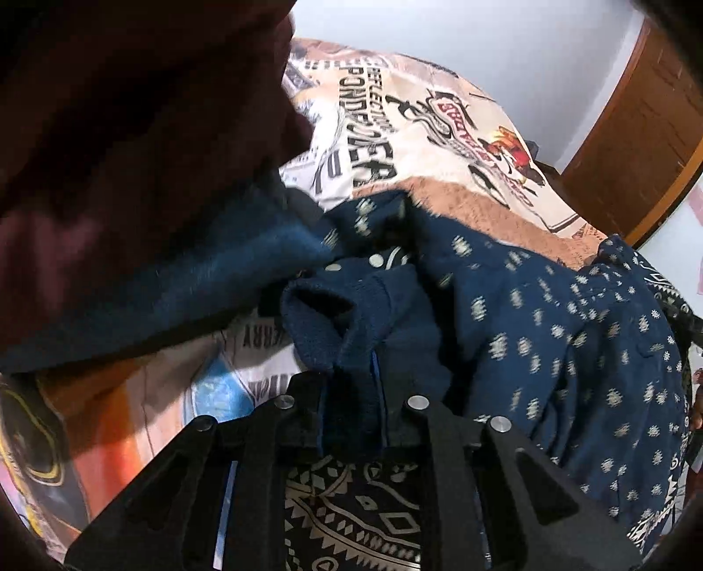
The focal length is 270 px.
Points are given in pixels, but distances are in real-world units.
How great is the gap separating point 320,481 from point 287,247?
10.7 centimetres

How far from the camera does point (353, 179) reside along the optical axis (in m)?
0.22

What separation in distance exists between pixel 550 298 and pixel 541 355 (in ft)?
0.16

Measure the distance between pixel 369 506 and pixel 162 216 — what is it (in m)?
0.14

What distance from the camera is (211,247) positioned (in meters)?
0.07

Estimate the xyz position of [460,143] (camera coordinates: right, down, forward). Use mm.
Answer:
(166, -215, 348)

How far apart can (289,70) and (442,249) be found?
16.65 inches

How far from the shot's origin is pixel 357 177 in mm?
217

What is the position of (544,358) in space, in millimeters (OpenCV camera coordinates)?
(102, 39, 113)

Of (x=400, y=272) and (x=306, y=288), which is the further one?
(x=400, y=272)

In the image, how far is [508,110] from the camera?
1164 millimetres

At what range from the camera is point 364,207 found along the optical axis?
120mm

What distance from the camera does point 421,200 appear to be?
0.661 ft

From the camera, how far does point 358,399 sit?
88 mm

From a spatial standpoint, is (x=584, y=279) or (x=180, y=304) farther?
(x=584, y=279)

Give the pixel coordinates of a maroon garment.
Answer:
(132, 132)

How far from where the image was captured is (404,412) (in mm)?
71

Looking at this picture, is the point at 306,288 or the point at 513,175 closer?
the point at 306,288
